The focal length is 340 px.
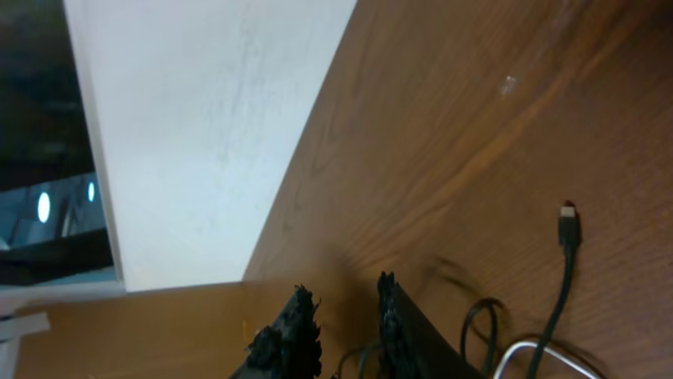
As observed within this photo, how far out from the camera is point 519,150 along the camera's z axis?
265mm

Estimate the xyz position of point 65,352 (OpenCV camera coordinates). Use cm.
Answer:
(-71.2, 43.6, 89.9)

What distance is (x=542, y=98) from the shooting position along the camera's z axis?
0.249m

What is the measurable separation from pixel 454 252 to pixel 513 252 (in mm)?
62

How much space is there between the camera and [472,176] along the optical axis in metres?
0.305

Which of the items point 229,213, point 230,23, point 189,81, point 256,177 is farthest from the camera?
point 229,213

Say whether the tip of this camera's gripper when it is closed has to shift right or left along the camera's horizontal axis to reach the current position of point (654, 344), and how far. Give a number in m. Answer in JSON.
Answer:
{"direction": "right", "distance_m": 0.180}

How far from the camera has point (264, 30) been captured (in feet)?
1.654

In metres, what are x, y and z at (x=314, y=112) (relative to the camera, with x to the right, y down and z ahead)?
(-0.034, -0.140, 0.629)

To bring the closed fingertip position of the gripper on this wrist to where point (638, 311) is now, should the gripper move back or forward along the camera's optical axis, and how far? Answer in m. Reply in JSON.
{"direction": "forward", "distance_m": 0.102}

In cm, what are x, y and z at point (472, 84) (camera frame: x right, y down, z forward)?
(12.6, -9.3, 30.7)

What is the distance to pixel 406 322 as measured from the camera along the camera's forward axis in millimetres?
73

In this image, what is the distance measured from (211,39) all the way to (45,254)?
2.663 ft

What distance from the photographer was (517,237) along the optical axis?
0.265 meters

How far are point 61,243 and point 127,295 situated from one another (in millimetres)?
247

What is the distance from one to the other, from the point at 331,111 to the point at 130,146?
375mm

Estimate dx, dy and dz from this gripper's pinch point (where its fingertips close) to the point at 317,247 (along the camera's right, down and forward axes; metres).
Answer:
(-0.029, 0.072, 0.516)

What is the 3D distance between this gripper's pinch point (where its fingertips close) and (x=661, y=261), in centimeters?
20.5

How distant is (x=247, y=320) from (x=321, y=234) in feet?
2.151

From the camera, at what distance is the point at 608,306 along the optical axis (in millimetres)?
210

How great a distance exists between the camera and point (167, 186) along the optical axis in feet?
2.378

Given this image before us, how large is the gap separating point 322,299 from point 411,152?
0.330 metres

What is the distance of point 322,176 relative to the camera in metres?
0.597

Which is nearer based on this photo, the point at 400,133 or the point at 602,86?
the point at 602,86

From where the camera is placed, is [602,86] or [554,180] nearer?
[602,86]

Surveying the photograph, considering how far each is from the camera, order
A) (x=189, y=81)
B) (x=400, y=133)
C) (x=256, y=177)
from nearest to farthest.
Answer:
(x=400, y=133) → (x=189, y=81) → (x=256, y=177)

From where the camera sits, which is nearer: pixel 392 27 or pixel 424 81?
pixel 424 81
